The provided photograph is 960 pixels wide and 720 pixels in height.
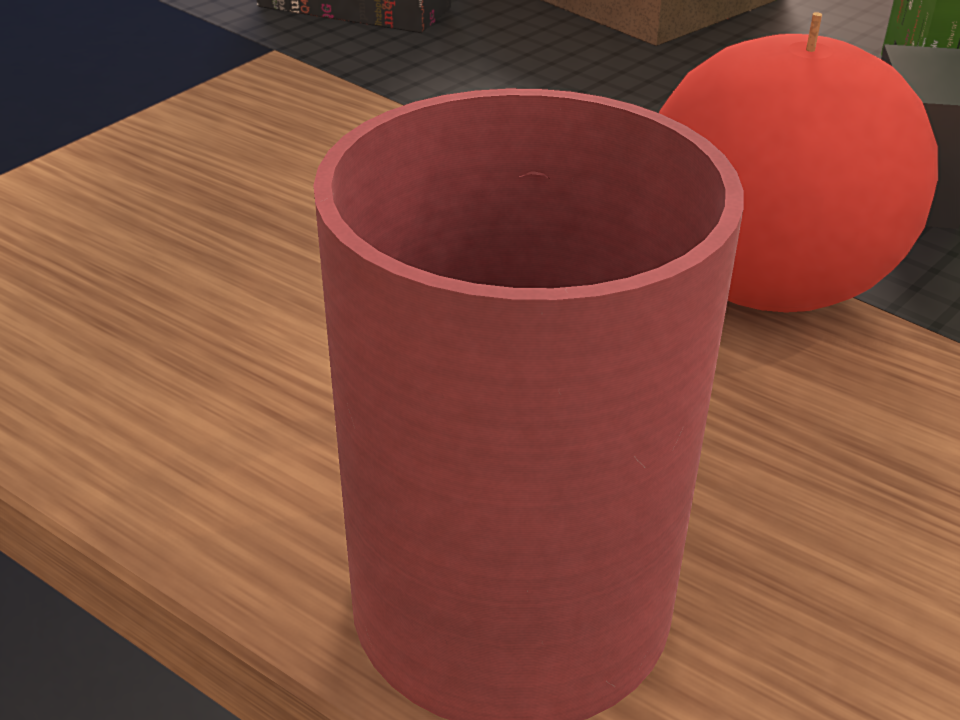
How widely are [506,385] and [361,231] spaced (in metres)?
0.056

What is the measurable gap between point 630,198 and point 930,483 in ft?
0.409

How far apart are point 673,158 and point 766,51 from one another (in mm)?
123

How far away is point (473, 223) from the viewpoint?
0.775 feet

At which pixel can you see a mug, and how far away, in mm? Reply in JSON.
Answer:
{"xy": [521, 395], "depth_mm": 176}

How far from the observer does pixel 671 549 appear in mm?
219

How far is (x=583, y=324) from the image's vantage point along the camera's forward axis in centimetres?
16.8

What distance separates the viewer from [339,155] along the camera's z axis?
0.655 feet

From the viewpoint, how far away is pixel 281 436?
0.989ft

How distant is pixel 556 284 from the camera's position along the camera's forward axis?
0.246 m

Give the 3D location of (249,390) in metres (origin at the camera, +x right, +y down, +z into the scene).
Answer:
(-0.065, 0.009, 0.317)

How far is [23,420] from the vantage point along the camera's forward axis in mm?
306

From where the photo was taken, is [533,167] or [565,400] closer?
[565,400]

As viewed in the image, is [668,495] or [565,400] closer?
[565,400]

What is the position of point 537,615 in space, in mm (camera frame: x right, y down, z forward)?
(11, 47, 208)

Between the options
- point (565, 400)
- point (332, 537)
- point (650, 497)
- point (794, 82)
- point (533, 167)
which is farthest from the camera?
point (794, 82)

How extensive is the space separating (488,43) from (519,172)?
303mm

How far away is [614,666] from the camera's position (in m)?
0.227
